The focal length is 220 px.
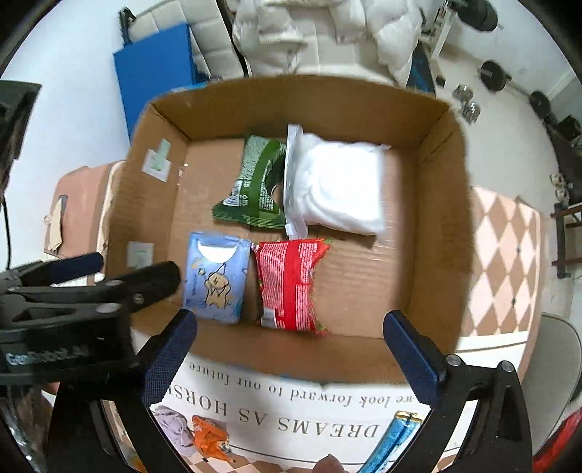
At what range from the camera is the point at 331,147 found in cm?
19.2

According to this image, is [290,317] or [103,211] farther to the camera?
[103,211]

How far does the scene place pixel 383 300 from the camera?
23.3 centimetres

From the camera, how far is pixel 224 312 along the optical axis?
218 mm

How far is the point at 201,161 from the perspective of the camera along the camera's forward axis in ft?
0.893

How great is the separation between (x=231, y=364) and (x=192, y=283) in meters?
0.111

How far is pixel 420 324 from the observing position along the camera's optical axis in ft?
0.625

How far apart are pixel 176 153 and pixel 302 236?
0.201 metres

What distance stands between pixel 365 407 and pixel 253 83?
0.392 m

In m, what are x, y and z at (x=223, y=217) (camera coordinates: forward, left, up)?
(0.234, 0.071, 0.031)

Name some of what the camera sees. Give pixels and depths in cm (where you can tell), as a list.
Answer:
- bear (215, 278): 22.0 cm
- white printed sheet (291, 400): 24.0 cm
- orange packet (209, 437)
- red snack pack (288, 284): 20.7 cm
- green pouch (256, 185): 20.4 cm
- open cardboard box (436, 232): 18.5 cm

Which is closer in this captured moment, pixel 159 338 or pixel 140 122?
pixel 159 338

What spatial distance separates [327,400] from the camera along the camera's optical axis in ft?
0.771

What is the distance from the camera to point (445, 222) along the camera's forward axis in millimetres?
170

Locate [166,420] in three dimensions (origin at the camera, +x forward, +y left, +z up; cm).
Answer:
(25.8, 21.4, -30.3)

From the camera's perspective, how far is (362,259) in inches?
9.36

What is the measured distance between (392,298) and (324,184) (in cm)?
14.9

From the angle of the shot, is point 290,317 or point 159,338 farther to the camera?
point 290,317
